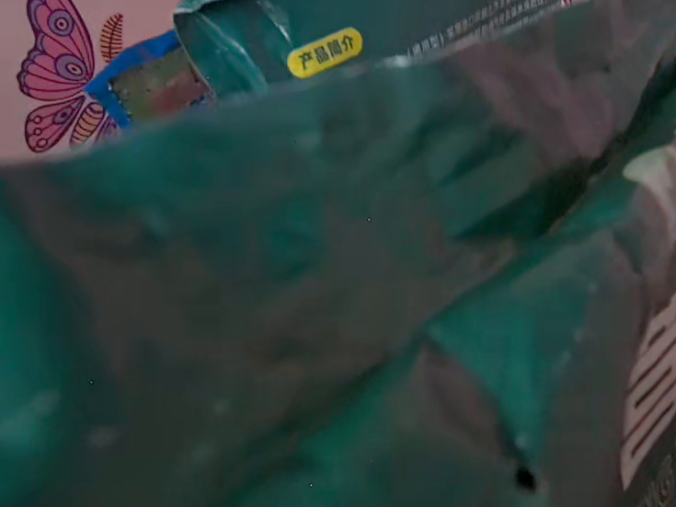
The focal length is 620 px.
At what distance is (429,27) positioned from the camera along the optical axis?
259 mm

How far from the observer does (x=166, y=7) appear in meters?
0.800

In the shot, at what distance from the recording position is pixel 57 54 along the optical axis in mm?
753

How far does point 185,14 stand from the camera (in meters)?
0.219

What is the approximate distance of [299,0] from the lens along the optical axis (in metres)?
0.235

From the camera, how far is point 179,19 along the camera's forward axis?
0.726 feet
